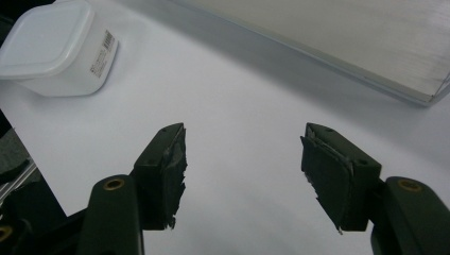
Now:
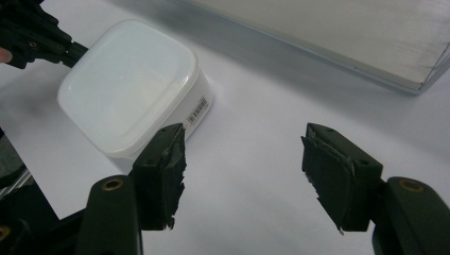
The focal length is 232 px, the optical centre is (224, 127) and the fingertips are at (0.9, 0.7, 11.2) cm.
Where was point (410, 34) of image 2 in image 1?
[421, 46]
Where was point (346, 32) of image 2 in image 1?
[356, 42]
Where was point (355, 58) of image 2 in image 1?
[365, 68]
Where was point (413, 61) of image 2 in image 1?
[424, 73]
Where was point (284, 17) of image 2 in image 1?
[292, 23]
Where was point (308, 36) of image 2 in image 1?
[316, 44]
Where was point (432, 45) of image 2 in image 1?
[444, 58]
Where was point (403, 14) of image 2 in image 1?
[414, 26]
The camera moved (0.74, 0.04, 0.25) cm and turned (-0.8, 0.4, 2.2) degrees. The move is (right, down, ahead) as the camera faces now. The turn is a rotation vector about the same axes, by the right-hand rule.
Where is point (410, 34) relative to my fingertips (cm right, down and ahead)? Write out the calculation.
In image 1: (421, 46)
Lens distortion: small
With the camera's turn undone = (421, 46) rotated by (0.8, -0.4, -2.2) degrees = (416, 35)
Disparity in x = 416 − 410 = 6 px, too small to triangulate
Depth ≈ 19.8 cm
Right of the camera = (x − centre x) × depth ÷ focal length = (410 − 224) × 19.8 ÷ 232 = 15.9 cm
Down from the camera = (y − centre y) × depth ÷ focal length = (34 − 127) × 19.8 ÷ 232 = -7.9 cm
From the fingertips = (right, down, depth) − fingertips = (15.9, -7.9, 19.8) − (0.9, 0.7, 11.2) = (15.0, -8.6, 8.6) cm
Between the fingers? no
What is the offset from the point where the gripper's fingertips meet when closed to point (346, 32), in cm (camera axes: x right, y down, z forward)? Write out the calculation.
In image 1: (356, 42)
Lens distortion: small
With the camera's turn undone = (356, 42) rotated by (0.8, -0.4, -2.2) degrees = (351, 34)
Disparity in x = 351 − 346 = 5 px, too small to triangulate
Depth ≈ 21.6 cm
Right of the camera ≈ 11.5 cm
Down from the camera ≈ -8.9 cm
From the fingertips = (right, down, depth) − fingertips = (11.5, -8.9, 21.6) − (0.9, 0.7, 11.2) = (10.6, -9.6, 10.4) cm
Between the fingers? no
